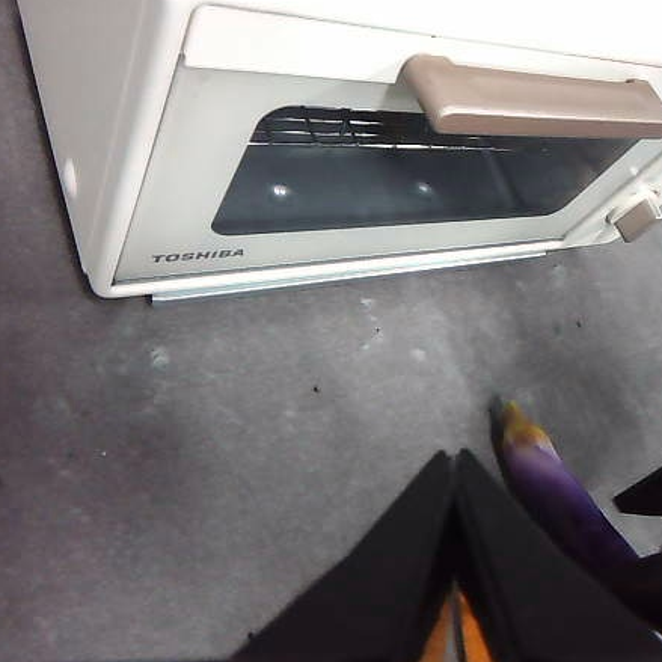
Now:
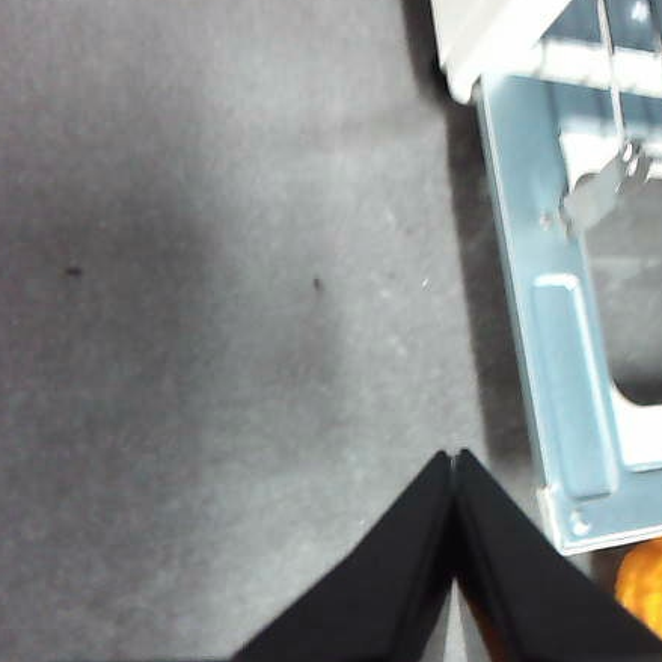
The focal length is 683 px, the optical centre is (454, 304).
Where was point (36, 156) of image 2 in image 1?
out of view
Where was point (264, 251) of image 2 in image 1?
out of view
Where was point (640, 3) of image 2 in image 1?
[280, 180]
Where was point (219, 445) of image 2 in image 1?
out of view
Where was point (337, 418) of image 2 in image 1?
[25, 594]
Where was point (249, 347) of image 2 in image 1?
out of view
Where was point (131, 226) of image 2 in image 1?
out of view
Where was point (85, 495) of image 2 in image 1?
out of view
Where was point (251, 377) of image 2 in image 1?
out of view
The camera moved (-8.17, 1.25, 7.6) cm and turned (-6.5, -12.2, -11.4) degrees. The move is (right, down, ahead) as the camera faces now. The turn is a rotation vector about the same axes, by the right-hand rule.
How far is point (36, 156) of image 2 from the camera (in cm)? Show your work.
In image 1: out of view, so can't triangulate
Depth by eye ≈ 21.5 cm
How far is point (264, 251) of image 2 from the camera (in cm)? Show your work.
In image 1: out of view, so can't triangulate
Depth by eye ≈ 23.6 cm
